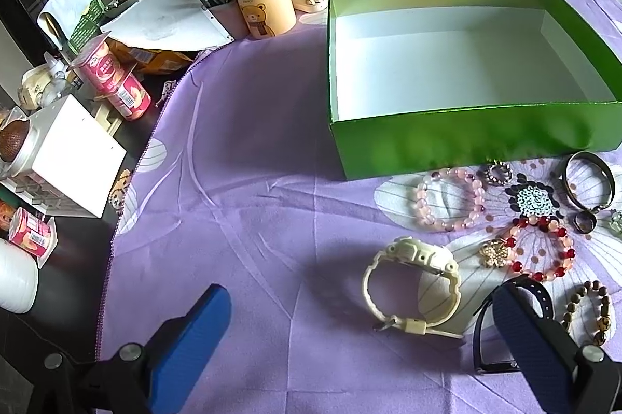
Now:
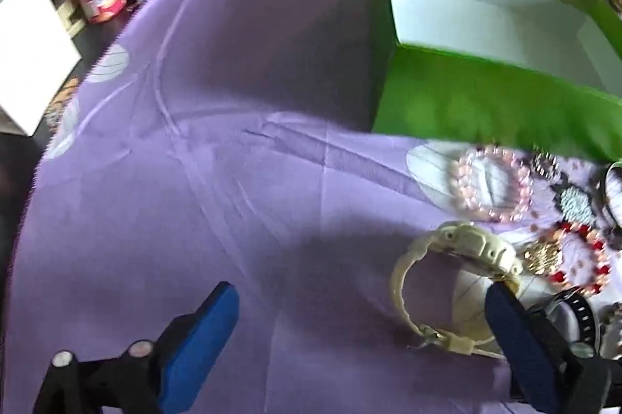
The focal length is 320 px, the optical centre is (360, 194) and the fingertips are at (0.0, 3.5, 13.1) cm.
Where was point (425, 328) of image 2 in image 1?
[391, 317]
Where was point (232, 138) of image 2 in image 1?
[251, 202]
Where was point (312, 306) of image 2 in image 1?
[316, 311]
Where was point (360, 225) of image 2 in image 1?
[343, 250]
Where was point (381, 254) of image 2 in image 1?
[359, 268]
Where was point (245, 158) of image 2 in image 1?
[262, 215]
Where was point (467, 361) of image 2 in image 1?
[432, 341]
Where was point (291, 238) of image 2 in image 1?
[298, 266]
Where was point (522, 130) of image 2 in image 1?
[475, 148]
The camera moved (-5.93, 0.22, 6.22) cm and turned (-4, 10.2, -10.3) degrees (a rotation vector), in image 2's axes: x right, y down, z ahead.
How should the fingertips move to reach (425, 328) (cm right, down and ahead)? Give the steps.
Same point in image 1: (391, 317)
Lens distortion: small
Without the rotation = (391, 317) rotated by (4, -10.2, 10.3) degrees = (314, 291)
Parallax in x = 314 − 425 = -111 px
Pixels from centre = 314 − 360 = -46 px
Depth = (focal length × move right − pixels from centre × move ahead) ÷ parallax = (320 × (-5.93) − (-46) × 6.22) ÷ (-111) = (-1897.6 − (-286.12)) ÷ (-111) = -1611.48 ÷ (-111) = 14.5 cm
Right of the camera ≈ 3.2 cm
Down from the camera ≈ 6.6 cm
Offset = (right, down, depth) − fingertips = (3.2, 6.6, 14.5) − (0.0, 3.5, 13.1) = (3.2, 3.1, 1.4) cm
Would the fingertips close on that exact spot? no
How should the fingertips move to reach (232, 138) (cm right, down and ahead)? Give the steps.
Same point in image 1: (251, 202)
Lens distortion: small
Without the rotation = (251, 202) rotated by (4, -10.2, 10.3) degrees = (185, 153)
Parallax in x = 185 − 232 = -47 px
Pixels from centre = 185 − 360 = -175 px
Depth = (focal length × move right − pixels from centre × move ahead) ÷ parallax = (320 × (-5.93) − (-175) × 6.22) ÷ (-47) = (-1897.6 − (-1088.5)) ÷ (-47) = -809.1 ÷ (-47) = 17.2 cm
Right of the camera ≈ -7.4 cm
Down from the camera ≈ -3.2 cm
Offset = (right, down, depth) − fingertips = (-7.4, -3.2, 17.2) − (0.0, 3.5, 13.1) = (-7.4, -6.7, 4.1) cm
Would the fingertips close on that exact spot? no
